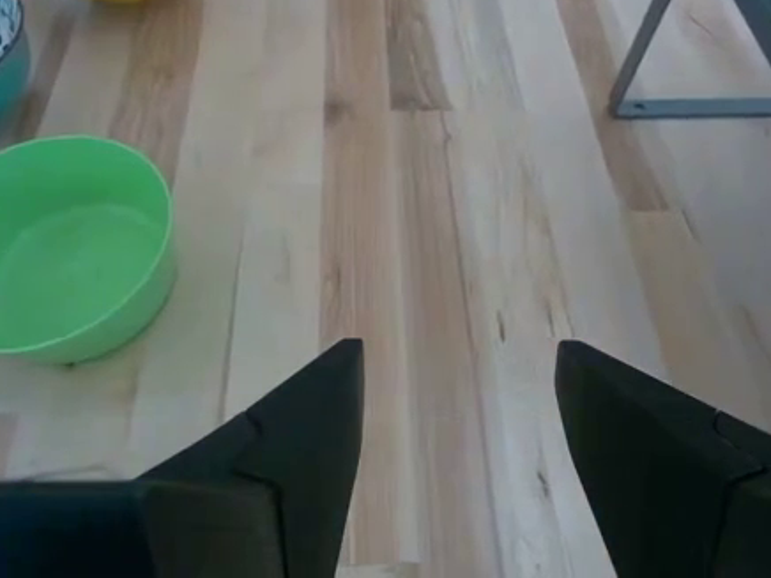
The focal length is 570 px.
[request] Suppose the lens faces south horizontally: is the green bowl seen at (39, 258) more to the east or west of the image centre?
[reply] East
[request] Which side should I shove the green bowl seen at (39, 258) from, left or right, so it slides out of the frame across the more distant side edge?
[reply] Left
